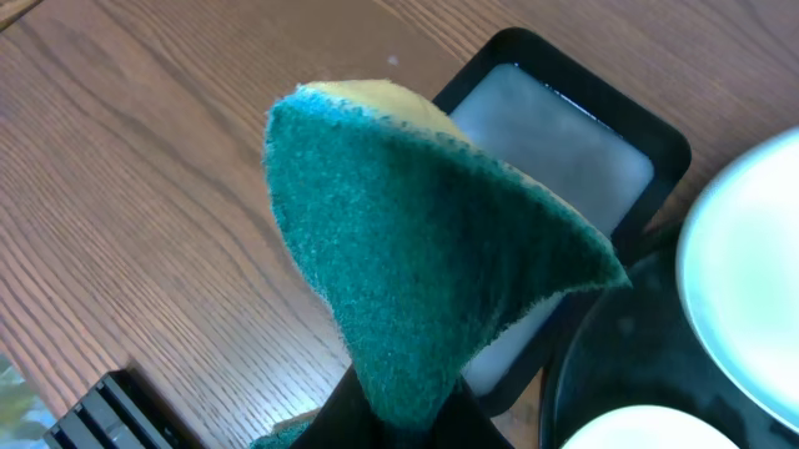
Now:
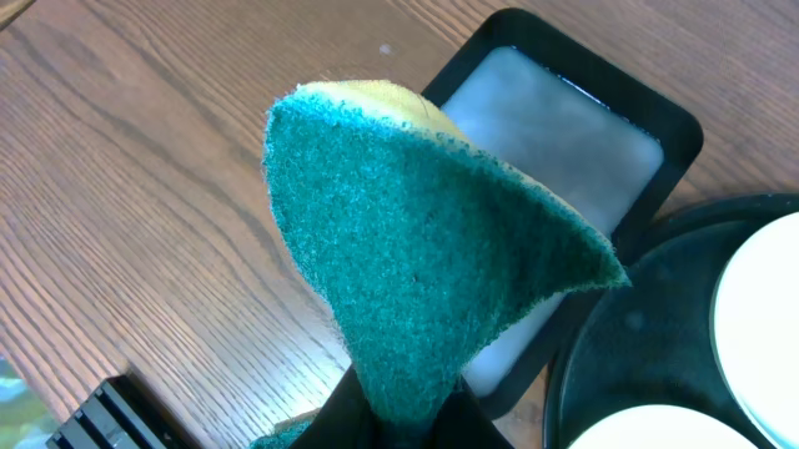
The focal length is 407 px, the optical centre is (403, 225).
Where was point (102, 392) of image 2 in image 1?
[104, 385]
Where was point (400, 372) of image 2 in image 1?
moved
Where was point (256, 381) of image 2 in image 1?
[258, 377]
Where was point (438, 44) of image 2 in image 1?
[445, 58]
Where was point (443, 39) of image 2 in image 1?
[450, 54]
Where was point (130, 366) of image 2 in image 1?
[131, 360]
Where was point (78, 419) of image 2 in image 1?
[77, 413]
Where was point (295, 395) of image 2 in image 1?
[297, 393]
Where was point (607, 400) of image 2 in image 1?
[599, 401]
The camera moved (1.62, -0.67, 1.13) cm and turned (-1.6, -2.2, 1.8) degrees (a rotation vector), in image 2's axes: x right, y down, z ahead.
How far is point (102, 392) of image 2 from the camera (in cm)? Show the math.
Same point in image 1: (104, 385)
Lens distortion: small
Corrected for the turn = (104, 385) rotated by (1.6, 2.2, -1.8) degrees = (135, 377)
Shift in x = 135 - 102 = 33 px
Pixels from centre = 135 - 403 = -268 px
Depth = (focal length × move right - pixels from centre × move ahead) / shift = (407 × 1.62 - (-268) × 1.13) / 33 = (659.34 - (-302.84)) / 33 = 962.18 / 33 = 29.2 cm
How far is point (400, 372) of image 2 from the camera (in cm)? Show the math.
Same point in image 1: it moved, so can't triangulate
Estimated depth ≈ 6.7 cm
